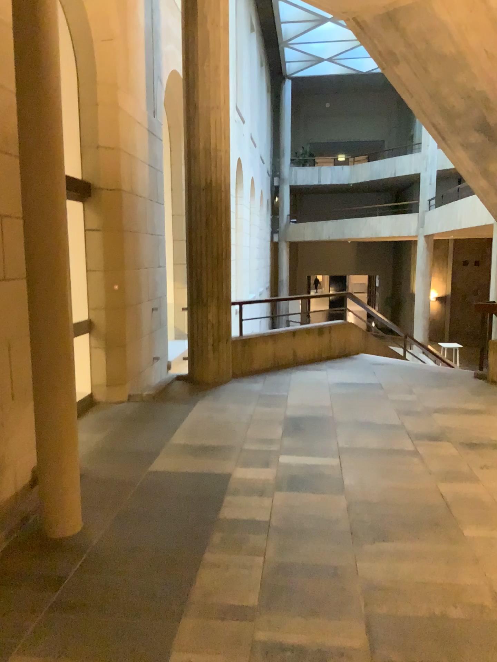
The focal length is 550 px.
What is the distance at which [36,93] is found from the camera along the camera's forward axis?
2.77 meters

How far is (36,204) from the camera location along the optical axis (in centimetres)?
286

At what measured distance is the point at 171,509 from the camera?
3287 millimetres

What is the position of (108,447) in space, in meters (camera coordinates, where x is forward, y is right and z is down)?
(4.32, -1.09, 0.97)

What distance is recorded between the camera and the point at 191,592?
2488mm

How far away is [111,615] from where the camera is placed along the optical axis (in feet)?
7.63

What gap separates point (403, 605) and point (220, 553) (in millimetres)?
912

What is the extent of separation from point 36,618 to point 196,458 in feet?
6.27

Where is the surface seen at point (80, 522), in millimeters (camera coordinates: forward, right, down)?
(3084, -933, 1109)

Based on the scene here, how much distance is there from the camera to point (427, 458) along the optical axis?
162 inches

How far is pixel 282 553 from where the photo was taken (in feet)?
9.21

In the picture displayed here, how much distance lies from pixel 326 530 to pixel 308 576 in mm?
468

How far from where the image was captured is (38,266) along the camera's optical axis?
288 cm

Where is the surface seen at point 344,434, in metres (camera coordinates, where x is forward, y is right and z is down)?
(4.66, 0.82, 0.93)

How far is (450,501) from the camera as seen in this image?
3.40 m

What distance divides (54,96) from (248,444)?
9.33 ft

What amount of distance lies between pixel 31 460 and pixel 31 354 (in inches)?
38.7
